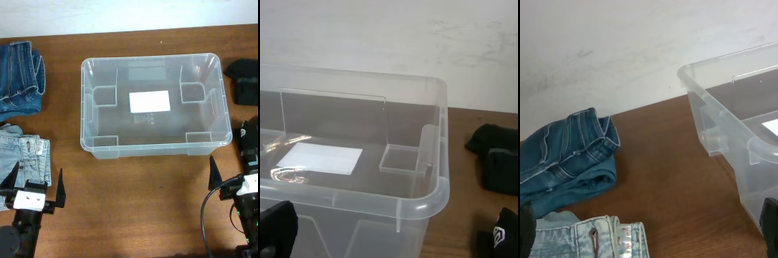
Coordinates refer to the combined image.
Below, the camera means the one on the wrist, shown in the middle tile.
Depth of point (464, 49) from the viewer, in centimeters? It's roughly 54.1 centimeters from the lens.
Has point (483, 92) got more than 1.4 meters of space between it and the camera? nope
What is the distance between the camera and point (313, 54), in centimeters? Close to 61.4 centimeters.
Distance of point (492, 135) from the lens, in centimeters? Depth: 41.5 centimeters.
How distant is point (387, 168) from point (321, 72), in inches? Looks like 7.5 inches.
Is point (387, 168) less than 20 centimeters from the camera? nope
